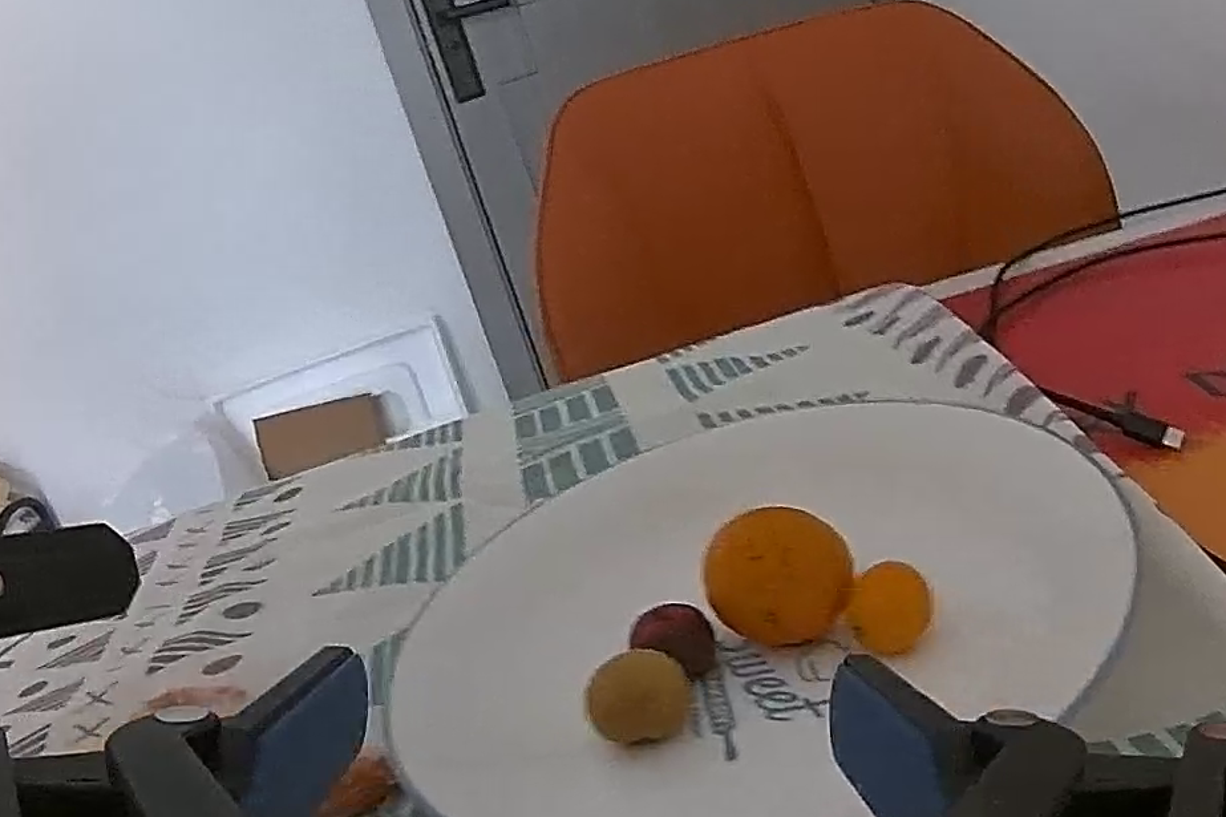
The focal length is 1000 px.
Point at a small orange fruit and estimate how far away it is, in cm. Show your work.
Pixel: (775, 562)
Edges: (704, 576), (852, 576)
Apparent size = 852 - 704 = 148 px
Physical size ≈ 4.2 cm
Depth = focal length * physical size / apparent size = 1000 * 4.2 / 148 = 28.4 cm
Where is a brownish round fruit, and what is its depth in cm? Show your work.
Pixel: (642, 688)
Edges: (586, 697), (691, 697)
Apparent size = 691 - 586 = 105 px
Physical size ≈ 2.8 cm
Depth = focal length * physical size / apparent size = 1000 * 2.8 / 105 = 26.7 cm
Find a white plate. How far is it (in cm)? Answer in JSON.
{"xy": [1026, 545], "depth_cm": 25.7}
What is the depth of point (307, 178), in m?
1.676
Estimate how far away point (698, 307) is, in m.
0.766
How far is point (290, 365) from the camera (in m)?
1.787
